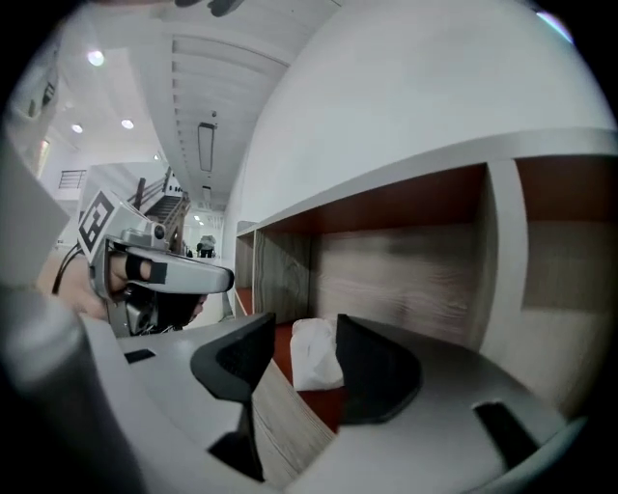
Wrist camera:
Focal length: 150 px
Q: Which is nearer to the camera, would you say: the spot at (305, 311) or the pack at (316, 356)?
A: The pack at (316, 356).
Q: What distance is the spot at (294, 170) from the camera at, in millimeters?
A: 463 mm.
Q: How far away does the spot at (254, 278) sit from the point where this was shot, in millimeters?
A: 272 mm.
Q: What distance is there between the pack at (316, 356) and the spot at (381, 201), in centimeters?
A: 17.6 cm.
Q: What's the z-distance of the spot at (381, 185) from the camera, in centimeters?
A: 7.3 cm.
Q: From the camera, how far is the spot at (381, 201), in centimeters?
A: 9.5 cm.
